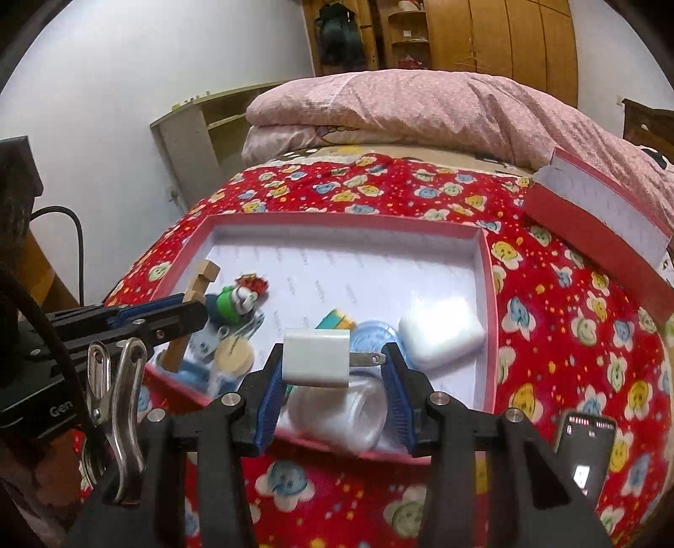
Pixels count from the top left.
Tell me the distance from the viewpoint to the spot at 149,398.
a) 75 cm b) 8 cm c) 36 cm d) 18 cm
d)
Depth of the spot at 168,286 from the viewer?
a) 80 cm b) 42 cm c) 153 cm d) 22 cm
d)
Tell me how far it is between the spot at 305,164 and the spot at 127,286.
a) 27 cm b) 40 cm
b)
